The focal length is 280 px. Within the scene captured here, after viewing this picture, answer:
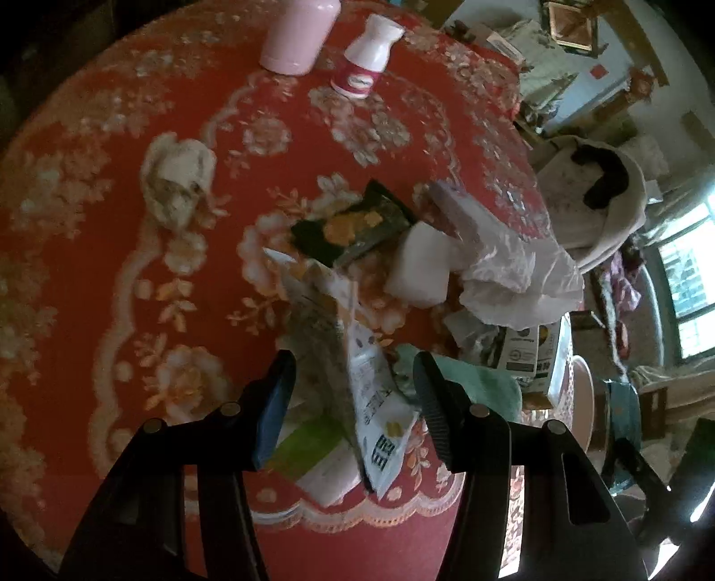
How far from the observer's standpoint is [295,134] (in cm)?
21.6

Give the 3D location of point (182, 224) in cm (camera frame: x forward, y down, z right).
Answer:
(13.9, -4.1, -10.3)

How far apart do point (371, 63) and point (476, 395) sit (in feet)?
1.076

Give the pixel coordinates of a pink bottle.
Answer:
(299, 31)

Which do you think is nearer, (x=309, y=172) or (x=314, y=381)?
(x=314, y=381)

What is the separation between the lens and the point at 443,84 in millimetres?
426

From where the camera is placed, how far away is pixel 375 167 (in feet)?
0.795

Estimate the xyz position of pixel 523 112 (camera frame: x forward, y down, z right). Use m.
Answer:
(2.053, -1.917, 1.818)

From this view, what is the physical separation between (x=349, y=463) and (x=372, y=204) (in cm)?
17.4

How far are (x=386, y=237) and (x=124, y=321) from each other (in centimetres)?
18.4

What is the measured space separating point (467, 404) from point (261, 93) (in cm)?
30.7

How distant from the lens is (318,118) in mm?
235

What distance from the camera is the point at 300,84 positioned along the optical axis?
245 mm

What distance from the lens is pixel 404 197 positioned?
0.805 feet

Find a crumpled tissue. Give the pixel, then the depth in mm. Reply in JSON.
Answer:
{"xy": [178, 183], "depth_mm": 124}

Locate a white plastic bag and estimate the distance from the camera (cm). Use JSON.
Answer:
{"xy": [505, 272], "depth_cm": 17.5}

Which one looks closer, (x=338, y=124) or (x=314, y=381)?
(x=314, y=381)

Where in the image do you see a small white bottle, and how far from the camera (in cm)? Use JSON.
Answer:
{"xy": [367, 58], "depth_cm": 21.8}

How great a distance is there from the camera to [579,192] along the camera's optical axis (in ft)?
2.156

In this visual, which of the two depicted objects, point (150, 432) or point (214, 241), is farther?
point (214, 241)

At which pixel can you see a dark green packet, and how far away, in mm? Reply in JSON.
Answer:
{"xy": [352, 228], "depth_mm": 180}

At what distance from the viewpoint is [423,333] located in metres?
0.208
